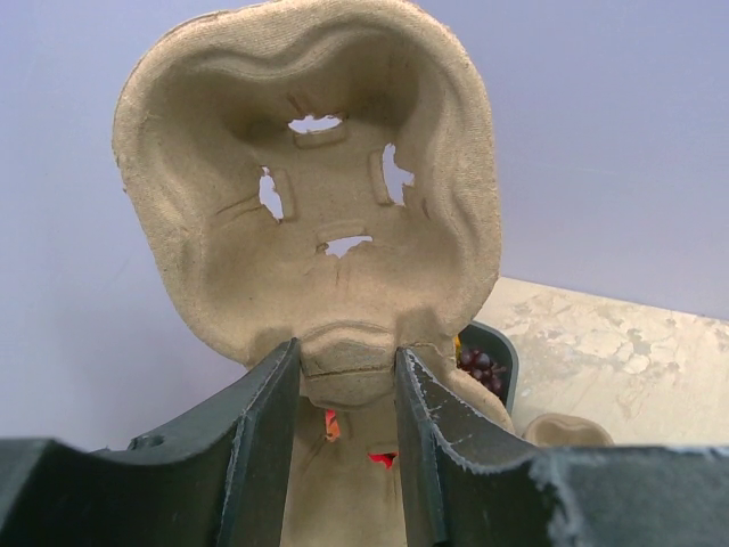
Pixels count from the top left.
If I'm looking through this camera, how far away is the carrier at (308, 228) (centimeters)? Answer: I'd estimate 16.7 cm.
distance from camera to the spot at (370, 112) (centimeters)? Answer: The depth is 14.6 cm.
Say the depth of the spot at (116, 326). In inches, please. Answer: Its depth is about 17.1 in.
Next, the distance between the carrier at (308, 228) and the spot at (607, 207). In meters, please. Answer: Somewhere around 0.573 m.
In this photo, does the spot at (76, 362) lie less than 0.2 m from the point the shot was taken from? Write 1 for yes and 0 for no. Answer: 0
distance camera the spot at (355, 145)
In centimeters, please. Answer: The camera is 15.4 cm from the spot at (355, 145).
